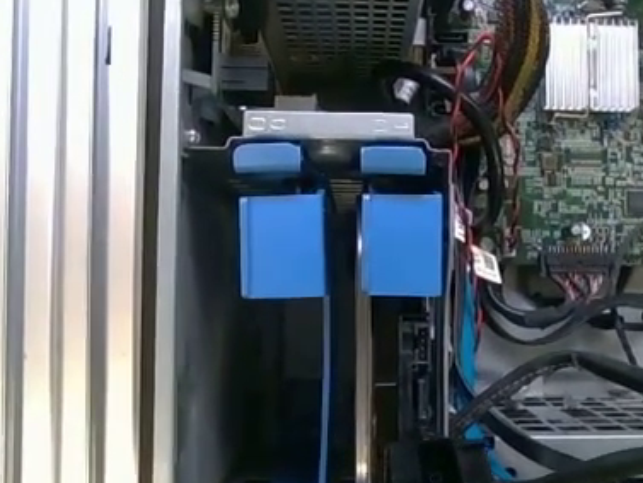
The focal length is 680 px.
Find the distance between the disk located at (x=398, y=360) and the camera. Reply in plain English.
Relative to the camera, the disk located at (x=398, y=360) sits at a depth of 17.5cm.

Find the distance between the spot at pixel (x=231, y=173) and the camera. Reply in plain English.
Relative to the camera, the spot at pixel (x=231, y=173) sits at a depth of 18.2cm.

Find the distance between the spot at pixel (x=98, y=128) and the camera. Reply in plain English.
Relative to the camera, the spot at pixel (x=98, y=128) sits at a depth of 34.0cm.

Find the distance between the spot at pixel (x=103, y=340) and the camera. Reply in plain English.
Relative to the camera, the spot at pixel (x=103, y=340) sits at a depth of 33.0cm.

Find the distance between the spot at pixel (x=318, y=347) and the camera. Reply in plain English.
Relative to the camera, the spot at pixel (x=318, y=347) sits at a depth of 30.7cm.

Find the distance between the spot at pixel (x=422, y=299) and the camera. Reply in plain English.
Relative to the camera, the spot at pixel (x=422, y=299) sits at a depth of 17.6cm.

